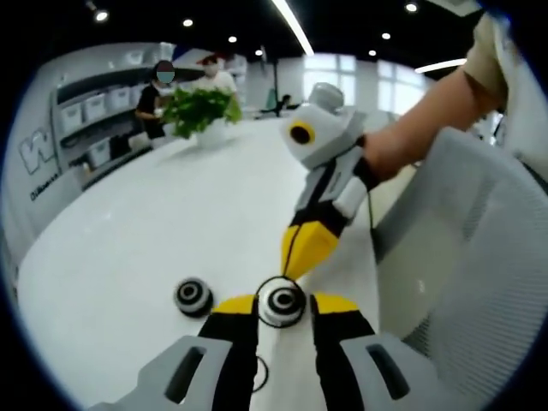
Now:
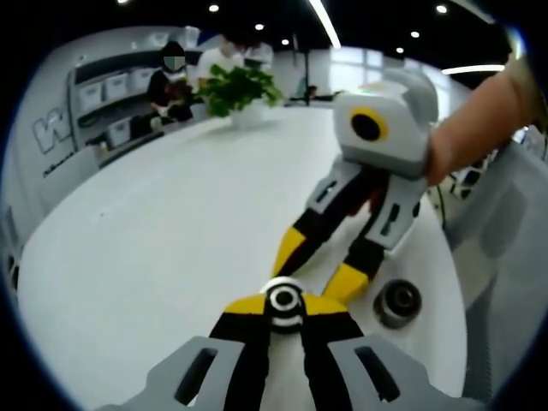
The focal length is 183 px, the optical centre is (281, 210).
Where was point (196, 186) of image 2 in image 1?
[155, 208]
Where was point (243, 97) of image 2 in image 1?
[204, 118]
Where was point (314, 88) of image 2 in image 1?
[288, 97]
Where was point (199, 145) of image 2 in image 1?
[166, 168]
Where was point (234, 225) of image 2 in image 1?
[175, 239]
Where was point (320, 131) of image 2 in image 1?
[276, 144]
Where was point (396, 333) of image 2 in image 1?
[283, 330]
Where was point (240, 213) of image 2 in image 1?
[181, 230]
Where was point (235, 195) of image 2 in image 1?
[182, 215]
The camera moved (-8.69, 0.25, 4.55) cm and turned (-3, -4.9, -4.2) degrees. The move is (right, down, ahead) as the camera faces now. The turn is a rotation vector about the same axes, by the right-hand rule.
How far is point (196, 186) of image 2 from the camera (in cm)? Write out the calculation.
Same point in image 1: (155, 208)
Lens distortion: too large to triangulate
Depth by eye: about 30.2 cm
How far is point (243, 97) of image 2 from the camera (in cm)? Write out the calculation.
Same point in image 1: (204, 118)
Lens distortion: too large to triangulate
Depth by eye: about 57.9 cm
